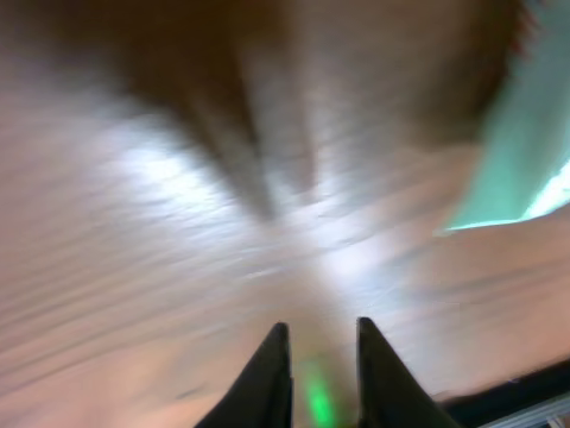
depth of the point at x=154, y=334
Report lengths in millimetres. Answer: 134 millimetres
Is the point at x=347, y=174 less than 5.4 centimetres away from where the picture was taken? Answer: No
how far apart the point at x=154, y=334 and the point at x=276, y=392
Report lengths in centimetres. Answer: 8.2 centimetres
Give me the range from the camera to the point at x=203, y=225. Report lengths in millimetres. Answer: 104 millimetres
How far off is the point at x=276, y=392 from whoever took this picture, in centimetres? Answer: 6.6 centimetres
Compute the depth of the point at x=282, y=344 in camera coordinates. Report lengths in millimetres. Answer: 80 millimetres
